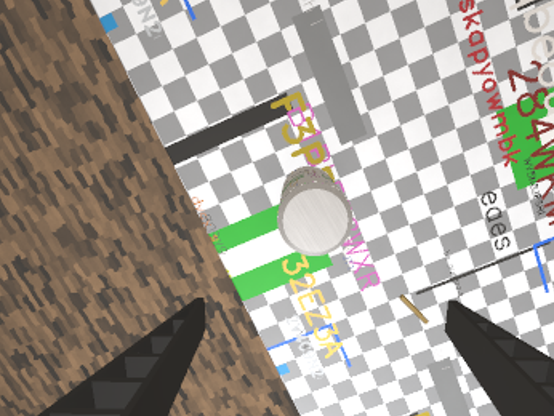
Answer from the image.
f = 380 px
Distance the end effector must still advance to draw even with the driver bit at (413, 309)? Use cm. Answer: Around 26.1 cm to go.
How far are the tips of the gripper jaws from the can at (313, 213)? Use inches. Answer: The can at (313, 213) is 5.1 in away.
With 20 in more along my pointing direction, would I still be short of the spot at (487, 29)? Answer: No.
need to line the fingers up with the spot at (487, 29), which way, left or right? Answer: I'm going with right.
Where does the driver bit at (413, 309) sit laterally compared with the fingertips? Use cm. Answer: From here, 11.6 cm to the right.
